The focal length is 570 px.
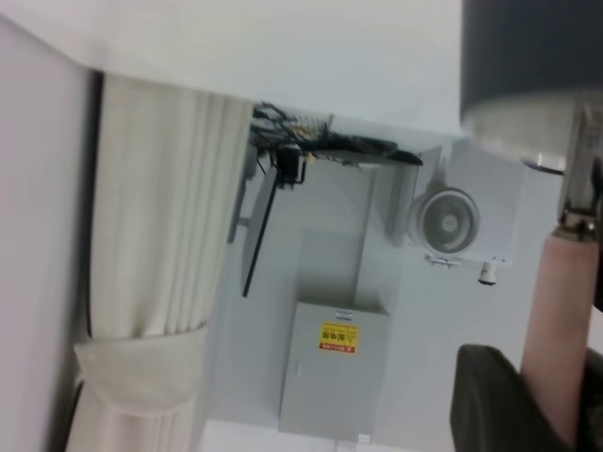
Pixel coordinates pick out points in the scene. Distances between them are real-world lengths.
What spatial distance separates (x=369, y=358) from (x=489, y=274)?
3.016 ft

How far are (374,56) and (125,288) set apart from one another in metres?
0.444

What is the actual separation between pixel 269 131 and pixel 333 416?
2.589m

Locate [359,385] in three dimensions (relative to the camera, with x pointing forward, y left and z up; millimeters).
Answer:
(3753, -408, -1009)

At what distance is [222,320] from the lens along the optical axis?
12.388 feet

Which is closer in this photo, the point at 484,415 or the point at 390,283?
the point at 484,415

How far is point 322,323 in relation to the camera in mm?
3701

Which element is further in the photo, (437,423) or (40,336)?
(437,423)

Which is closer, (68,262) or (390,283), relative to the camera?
(68,262)

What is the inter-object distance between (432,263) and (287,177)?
157.6 centimetres

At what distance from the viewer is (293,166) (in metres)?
2.258

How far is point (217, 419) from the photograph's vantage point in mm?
3904

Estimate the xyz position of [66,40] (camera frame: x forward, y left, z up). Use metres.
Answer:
(0.532, 0.212, 0.175)

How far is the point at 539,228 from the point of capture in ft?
11.299

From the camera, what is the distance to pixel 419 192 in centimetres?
328.1

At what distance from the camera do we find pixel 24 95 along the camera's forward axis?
1.784 ft

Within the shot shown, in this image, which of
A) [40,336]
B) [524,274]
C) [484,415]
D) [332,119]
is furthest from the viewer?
[524,274]

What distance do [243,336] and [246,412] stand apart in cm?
53.6

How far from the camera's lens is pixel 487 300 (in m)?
3.559

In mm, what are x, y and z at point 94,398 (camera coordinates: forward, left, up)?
(743, 260, -216)

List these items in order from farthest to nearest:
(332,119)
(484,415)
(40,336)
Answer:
(332,119) → (40,336) → (484,415)

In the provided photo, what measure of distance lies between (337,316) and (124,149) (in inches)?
122.97

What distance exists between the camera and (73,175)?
0.679 meters
